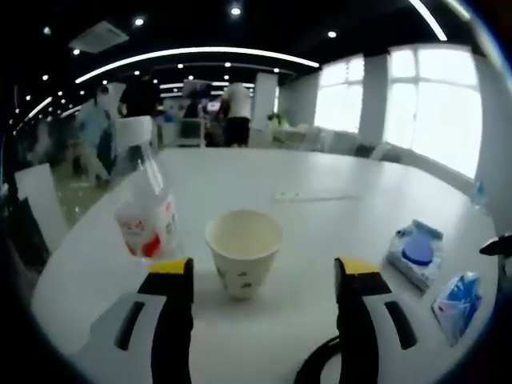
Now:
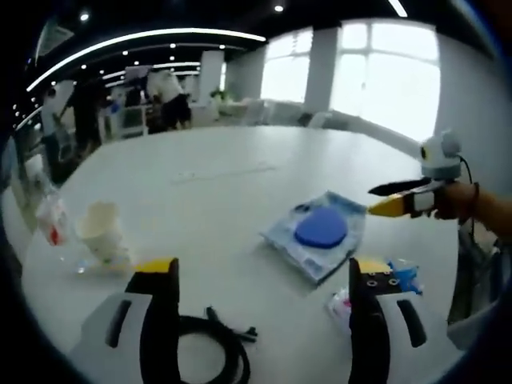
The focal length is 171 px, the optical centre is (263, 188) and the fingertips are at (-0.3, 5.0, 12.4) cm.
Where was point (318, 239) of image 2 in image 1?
[419, 258]
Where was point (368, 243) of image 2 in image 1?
[445, 262]
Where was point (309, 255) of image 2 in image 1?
[419, 270]
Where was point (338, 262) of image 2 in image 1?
[435, 274]
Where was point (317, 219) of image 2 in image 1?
[413, 242]
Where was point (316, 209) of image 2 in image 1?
[409, 234]
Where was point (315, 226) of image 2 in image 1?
[414, 248]
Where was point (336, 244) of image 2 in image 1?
[430, 262]
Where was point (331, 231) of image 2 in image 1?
[425, 252]
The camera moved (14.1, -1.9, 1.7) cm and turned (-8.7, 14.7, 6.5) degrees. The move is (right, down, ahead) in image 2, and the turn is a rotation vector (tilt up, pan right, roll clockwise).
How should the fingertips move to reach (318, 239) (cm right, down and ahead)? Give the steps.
Match in image 1: (419, 258)
Lens distortion: too large to triangulate
Depth by eye ≈ 23.8 cm
Right of the camera ≈ 8.4 cm
Down from the camera ≈ 7.7 cm
From the fingertips = (right, down, depth) - fingertips = (8.4, 7.7, 23.8) - (-0.3, 5.0, 12.4) = (8.7, 2.7, 11.4) cm
Would closing now pinch that exact spot? no
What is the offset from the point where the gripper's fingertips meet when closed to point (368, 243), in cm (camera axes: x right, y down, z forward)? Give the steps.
Match in image 1: (445, 262)
Lens distortion: too large to triangulate
Depth by eye ≈ 24.7 cm
Right of the camera ≈ 18.6 cm
Down from the camera ≈ 9.8 cm
From the fingertips = (right, down, depth) - fingertips = (18.6, 9.8, 24.7) - (-0.3, 5.0, 12.4) = (18.9, 4.8, 12.3) cm
Would closing now pinch that exact spot? no
